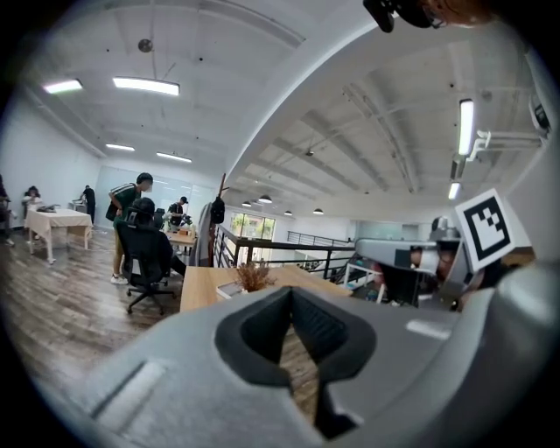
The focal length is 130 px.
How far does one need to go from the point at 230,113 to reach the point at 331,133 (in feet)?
7.99

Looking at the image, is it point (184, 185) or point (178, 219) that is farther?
point (184, 185)

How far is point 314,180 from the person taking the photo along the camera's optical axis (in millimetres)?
5950

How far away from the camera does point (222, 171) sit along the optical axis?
15.607ft

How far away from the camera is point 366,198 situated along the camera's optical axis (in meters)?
5.99

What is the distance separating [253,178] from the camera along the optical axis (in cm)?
576.0

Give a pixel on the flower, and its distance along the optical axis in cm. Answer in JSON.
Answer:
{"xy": [255, 276], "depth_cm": 62.8}

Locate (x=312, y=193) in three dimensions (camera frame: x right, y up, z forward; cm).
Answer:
(150.4, 160.5, 724.7)

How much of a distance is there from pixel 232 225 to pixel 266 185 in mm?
2757

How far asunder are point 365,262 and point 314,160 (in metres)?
3.56

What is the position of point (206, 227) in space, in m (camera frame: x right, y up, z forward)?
(-0.849, -0.061, 1.294)

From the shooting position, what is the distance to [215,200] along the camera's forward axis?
128.3cm

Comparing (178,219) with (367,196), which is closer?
(178,219)

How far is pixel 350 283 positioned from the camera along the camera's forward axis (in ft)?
8.95

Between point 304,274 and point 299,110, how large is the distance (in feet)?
5.06

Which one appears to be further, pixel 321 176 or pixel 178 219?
pixel 321 176

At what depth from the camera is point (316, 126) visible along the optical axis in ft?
8.20

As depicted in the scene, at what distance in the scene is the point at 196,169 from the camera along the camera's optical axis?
4.30 meters
